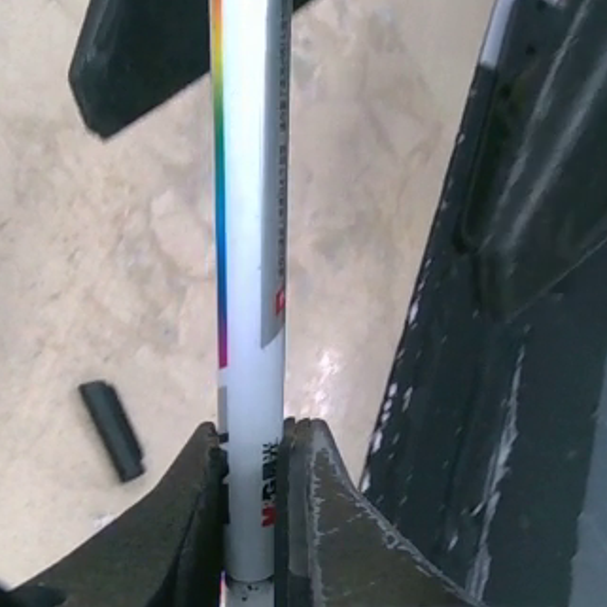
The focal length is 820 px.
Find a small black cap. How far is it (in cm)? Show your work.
Position in the image: (110, 428)
Endpoints: (92, 381), (136, 477)
Span in the image = sqrt((136 - 92)^2 + (477 - 381)^2) = 106 px
Real span: about 4.1 cm
Distance from the camera = focal length * real span / span in the image = 820 * 4.1 / 106 = 31.7 cm
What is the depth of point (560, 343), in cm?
42.4
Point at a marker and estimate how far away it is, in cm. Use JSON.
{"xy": [246, 218], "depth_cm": 11.4}
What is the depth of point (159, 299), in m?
0.354
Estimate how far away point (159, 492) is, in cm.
10.8
